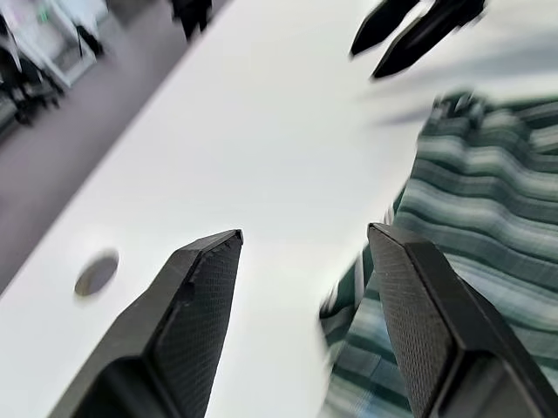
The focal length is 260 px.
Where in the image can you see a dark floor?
(97, 104)

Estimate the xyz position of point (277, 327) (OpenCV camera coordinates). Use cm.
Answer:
(-0.8, 8.0, 20.1)

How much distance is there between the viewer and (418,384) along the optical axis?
64 millimetres

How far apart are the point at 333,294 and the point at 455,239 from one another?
0.314 feet

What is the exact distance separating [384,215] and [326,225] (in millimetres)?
49

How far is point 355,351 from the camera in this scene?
16.6 centimetres

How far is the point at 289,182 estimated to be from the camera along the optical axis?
274 mm

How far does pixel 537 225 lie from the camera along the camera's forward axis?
0.596ft

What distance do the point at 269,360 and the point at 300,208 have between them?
0.431 ft

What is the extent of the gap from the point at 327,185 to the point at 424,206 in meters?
0.09

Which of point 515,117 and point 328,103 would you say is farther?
point 328,103

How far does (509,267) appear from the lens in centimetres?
17.2

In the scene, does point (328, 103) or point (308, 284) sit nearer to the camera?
point (308, 284)

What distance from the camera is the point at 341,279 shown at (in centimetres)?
20.3

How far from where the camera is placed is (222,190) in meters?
0.30

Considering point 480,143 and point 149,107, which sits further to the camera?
point 149,107

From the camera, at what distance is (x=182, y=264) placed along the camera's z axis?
69mm

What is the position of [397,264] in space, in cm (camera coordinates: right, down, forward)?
(3.1, 1.1, 7.4)
